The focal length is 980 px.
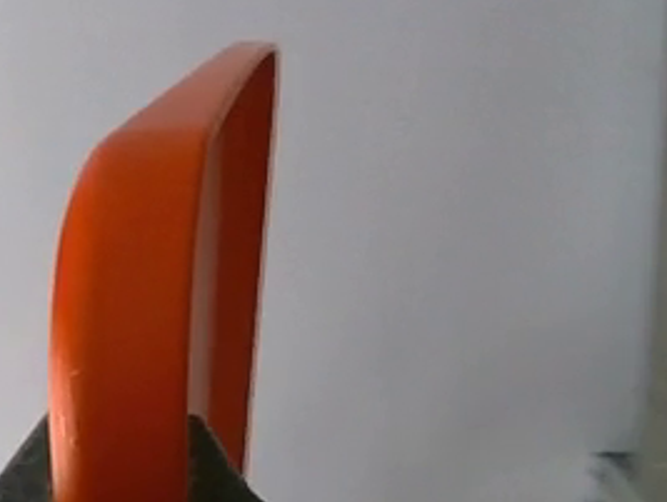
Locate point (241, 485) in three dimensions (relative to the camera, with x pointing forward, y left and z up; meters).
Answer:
(0.104, 0.010, -0.025)

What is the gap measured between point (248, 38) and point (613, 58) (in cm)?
27.8

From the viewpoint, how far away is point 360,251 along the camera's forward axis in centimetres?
81.8

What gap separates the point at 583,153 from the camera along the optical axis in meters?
0.817

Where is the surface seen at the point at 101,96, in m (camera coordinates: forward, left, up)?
(0.774, 0.186, 0.125)

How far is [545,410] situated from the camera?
0.860 meters

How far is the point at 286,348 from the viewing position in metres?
0.830

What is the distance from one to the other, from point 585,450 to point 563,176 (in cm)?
23.7

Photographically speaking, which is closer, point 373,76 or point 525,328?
point 373,76

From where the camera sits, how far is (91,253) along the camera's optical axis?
3.51 inches

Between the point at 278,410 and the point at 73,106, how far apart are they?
30.9cm

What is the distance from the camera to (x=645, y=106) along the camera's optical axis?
812 mm

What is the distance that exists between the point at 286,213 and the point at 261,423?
0.184m

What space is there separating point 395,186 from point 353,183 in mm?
34

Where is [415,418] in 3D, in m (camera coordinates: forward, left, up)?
(0.853, -0.068, -0.143)

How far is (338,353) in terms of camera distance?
2.740ft

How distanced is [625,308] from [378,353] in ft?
0.658

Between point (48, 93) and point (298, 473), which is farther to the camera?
point (298, 473)

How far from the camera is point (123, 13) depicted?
76.2cm

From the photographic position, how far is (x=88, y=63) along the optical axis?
0.768 m
